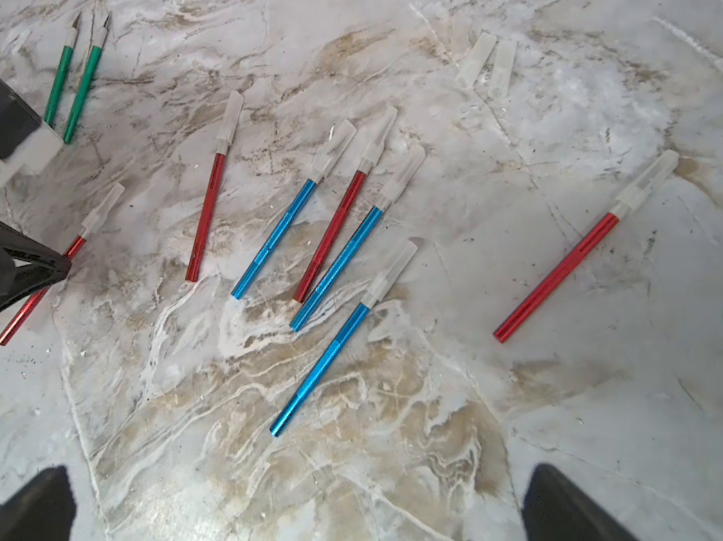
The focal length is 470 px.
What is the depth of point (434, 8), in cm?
35.3
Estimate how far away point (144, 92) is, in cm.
41.5
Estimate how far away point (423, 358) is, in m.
0.281
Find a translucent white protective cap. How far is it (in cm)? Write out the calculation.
Location: (380, 287)
Opposite edges: (365, 305), (413, 242)
Size in the image = √((413 − 365)² + (305 − 242)²) = 79 px
True size ≈ 4.8 cm
Distance = focal length × true size ÷ size in the image = 470 × 4.8 ÷ 79 = 28.6 cm
